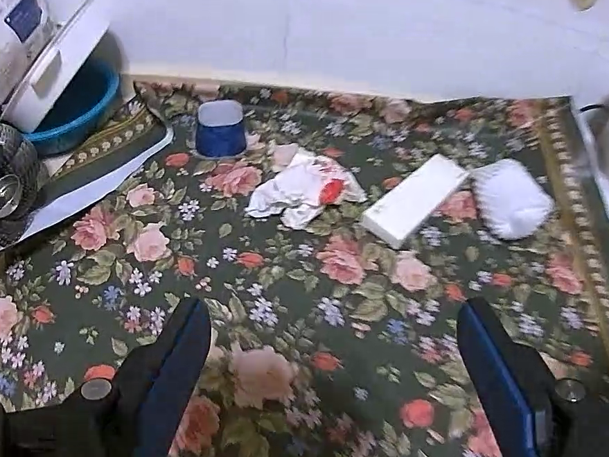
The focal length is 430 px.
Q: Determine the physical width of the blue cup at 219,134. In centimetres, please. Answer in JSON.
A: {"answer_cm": 5.5}
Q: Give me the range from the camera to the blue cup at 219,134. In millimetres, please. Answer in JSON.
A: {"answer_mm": 465}
